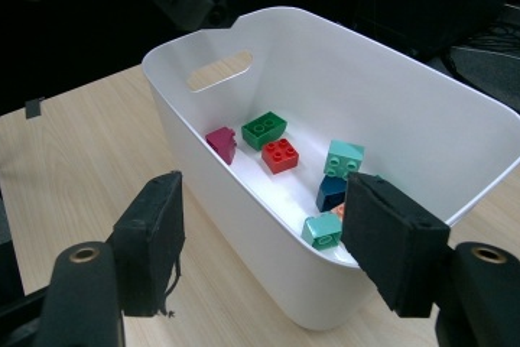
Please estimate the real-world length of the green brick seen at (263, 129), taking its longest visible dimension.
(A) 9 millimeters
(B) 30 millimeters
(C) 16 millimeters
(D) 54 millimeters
(D)
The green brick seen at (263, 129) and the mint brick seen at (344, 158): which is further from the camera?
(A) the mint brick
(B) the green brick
(B)
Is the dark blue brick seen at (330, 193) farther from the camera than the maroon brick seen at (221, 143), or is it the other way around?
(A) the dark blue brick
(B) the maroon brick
(B)
